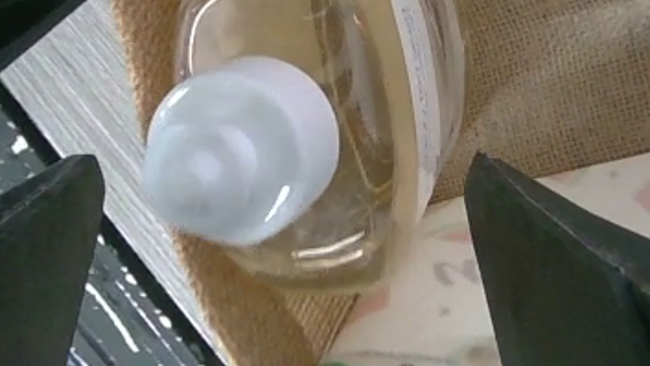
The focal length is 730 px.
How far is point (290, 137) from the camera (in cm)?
12.1
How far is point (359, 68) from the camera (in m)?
0.141
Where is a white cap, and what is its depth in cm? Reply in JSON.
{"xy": [242, 138], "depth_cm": 11.6}
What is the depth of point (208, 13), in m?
0.149
